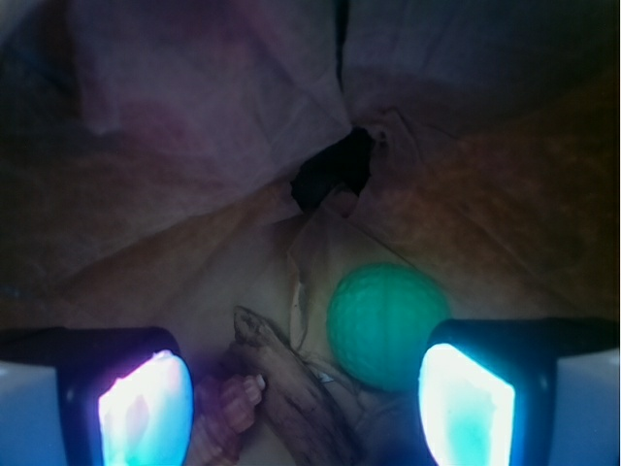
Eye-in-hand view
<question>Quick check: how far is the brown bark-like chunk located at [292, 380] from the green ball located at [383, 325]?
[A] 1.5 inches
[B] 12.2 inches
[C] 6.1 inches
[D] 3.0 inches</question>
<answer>[A]</answer>
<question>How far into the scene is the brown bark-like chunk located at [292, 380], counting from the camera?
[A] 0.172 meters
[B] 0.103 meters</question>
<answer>[B]</answer>
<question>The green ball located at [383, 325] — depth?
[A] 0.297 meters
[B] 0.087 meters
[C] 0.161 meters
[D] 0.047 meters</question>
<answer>[B]</answer>
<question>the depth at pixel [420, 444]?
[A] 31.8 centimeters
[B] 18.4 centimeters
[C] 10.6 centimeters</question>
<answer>[C]</answer>
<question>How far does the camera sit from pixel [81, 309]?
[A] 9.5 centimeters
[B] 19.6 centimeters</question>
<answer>[A]</answer>
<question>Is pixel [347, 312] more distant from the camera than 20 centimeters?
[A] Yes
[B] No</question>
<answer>[B]</answer>
